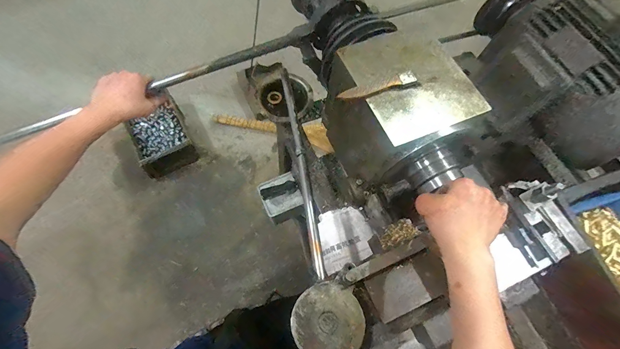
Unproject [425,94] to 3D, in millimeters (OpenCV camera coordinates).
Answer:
(158, -110, 410)

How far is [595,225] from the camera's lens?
22.74 inches

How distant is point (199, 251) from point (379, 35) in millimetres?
1187

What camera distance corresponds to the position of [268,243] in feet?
4.291

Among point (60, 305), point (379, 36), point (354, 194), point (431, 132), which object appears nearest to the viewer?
point (431, 132)

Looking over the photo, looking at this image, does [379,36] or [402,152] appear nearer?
[402,152]

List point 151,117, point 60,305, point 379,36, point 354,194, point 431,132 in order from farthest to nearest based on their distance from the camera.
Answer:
point 151,117
point 60,305
point 354,194
point 379,36
point 431,132

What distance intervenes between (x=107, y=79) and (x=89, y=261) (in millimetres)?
1106

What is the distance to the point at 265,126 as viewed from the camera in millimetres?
1547

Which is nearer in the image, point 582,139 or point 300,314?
point 300,314

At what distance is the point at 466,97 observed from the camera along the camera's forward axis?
1.352ft

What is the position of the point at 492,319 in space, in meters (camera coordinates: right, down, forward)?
(0.175, 0.139, 0.287)

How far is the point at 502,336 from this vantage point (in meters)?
0.280

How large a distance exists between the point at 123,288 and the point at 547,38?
5.140ft

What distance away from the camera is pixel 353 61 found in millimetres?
426

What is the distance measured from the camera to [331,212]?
2.125ft

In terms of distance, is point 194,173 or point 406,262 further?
point 194,173

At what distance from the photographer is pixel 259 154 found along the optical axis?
149.0cm

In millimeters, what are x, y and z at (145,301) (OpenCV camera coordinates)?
(-693, 536, 1222)

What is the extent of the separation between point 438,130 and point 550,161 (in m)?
0.540

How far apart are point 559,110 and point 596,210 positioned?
224 millimetres

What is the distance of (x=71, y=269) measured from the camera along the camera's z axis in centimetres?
120.1

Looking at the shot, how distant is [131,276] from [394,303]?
123.8cm
